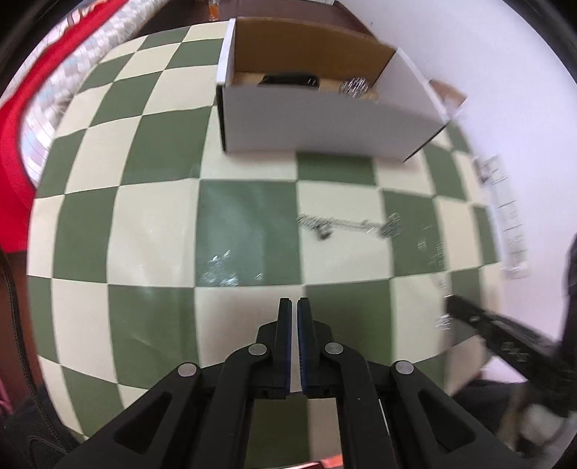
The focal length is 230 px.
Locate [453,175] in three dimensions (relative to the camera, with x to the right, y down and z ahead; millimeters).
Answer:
(205, -77, 222)

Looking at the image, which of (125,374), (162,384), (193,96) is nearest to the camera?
(162,384)

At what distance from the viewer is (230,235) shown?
0.505 feet

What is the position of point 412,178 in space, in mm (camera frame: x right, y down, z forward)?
(126, -59, 202)

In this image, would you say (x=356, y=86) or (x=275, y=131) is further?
(x=356, y=86)

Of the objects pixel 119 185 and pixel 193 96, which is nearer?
pixel 119 185

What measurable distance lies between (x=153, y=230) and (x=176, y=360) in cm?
9.4

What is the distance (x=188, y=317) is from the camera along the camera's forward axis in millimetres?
134

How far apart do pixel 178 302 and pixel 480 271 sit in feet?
1.024

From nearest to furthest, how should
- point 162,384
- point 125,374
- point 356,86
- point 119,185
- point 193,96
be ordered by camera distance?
1. point 162,384
2. point 125,374
3. point 119,185
4. point 193,96
5. point 356,86

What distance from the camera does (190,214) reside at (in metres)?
0.152

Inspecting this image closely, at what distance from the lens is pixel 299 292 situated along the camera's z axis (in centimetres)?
15.3

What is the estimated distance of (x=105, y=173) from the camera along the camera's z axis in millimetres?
145

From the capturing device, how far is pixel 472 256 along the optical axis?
0.647ft

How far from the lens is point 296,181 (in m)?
0.174

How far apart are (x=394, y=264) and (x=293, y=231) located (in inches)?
3.53

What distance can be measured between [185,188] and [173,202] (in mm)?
13

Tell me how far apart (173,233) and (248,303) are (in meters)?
0.072

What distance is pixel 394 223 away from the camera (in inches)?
7.19

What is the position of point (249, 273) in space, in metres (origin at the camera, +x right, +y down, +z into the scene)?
(-0.026, 0.026, 0.150)

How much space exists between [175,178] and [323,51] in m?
0.194

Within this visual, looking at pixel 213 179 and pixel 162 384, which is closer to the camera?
pixel 162 384

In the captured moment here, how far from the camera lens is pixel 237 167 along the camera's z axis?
0.168 m
